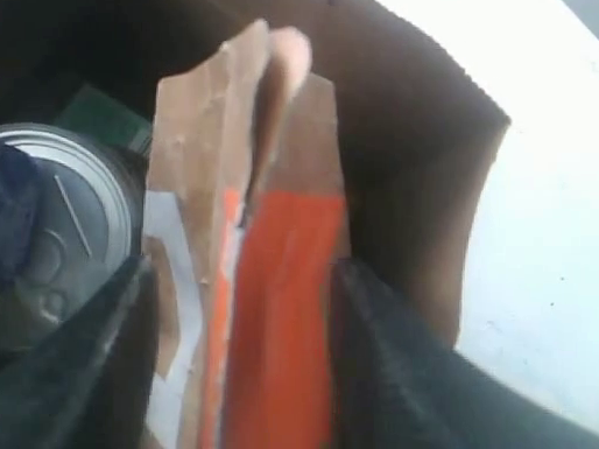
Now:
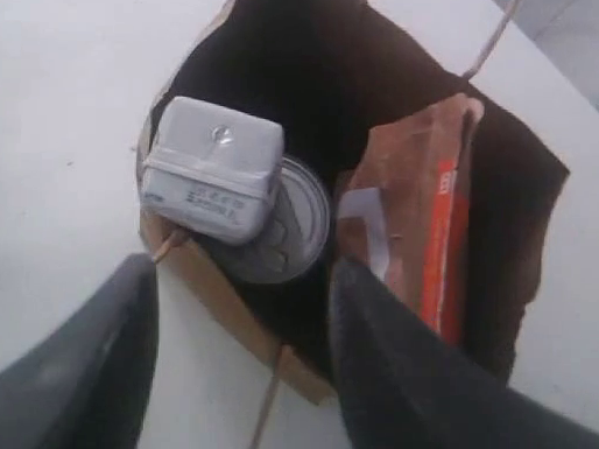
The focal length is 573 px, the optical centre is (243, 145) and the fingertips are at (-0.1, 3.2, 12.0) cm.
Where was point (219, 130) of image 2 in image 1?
out of view
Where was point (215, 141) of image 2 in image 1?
out of view
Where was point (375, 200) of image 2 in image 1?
[175, 214]
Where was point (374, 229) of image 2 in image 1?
[178, 264]
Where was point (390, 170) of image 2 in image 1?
[188, 167]
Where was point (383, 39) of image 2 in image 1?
out of view
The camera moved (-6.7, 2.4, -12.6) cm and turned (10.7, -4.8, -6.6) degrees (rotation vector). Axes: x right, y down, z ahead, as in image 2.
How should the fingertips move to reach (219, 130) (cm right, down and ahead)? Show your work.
In image 1: out of view, so can't triangulate
Depth by eye ≈ 22.2 cm
Right of the camera = (x - centre x) * depth / focal length = (219 - 243) * 22.2 / 573 = -0.9 cm
Down from the camera = (y - centre y) * depth / focal length = (130 - 145) * 22.2 / 573 = -0.6 cm
From the fingertips = (right, down, depth) - fingertips = (-0.9, -0.6, 22.2) - (-0.1, 3.2, 12.0) = (-0.8, -3.8, 10.2) cm
Is that point where the fingertips would close? no
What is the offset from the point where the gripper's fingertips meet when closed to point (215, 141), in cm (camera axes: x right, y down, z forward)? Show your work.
In image 1: out of view, so can't triangulate
Depth by eye ≈ 22.1 cm
Right of the camera = (x - centre x) * depth / focal length = (215 - 243) * 22.1 / 573 = -1.1 cm
Down from the camera = (y - centre y) * depth / focal length = (141 - 145) * 22.1 / 573 = -0.2 cm
From the fingertips = (right, down, depth) - fingertips = (-1.1, -0.2, 22.1) - (-0.1, 3.2, 12.0) = (-1.0, -3.4, 10.1) cm
Is that point where the fingertips would close? no
